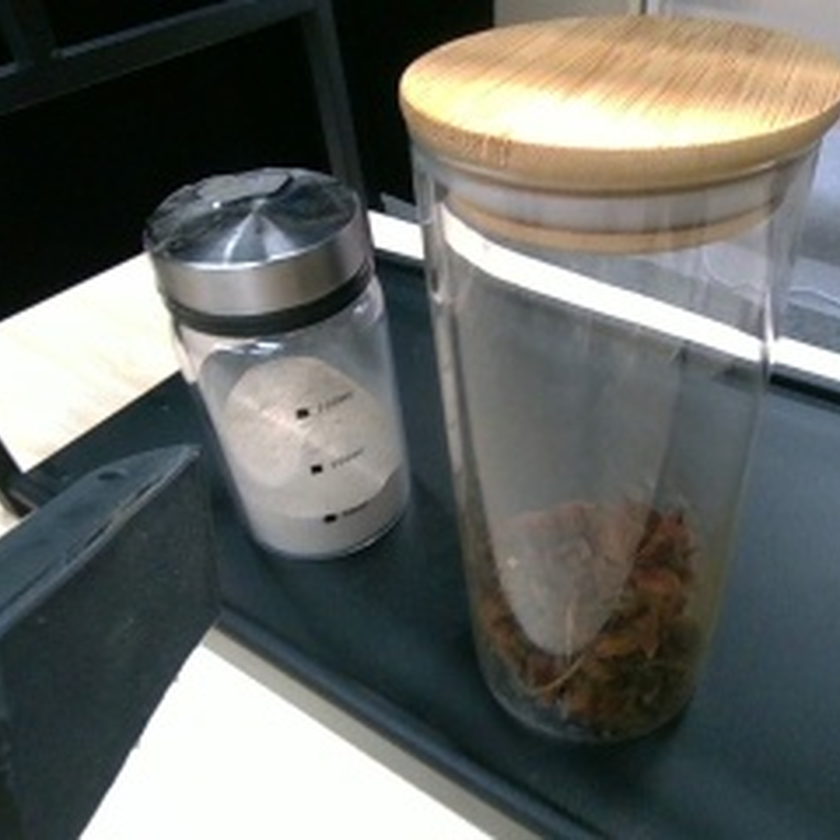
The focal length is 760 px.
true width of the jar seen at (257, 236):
5.4 centimeters
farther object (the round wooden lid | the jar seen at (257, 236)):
the jar
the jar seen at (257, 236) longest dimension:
11.7 centimeters
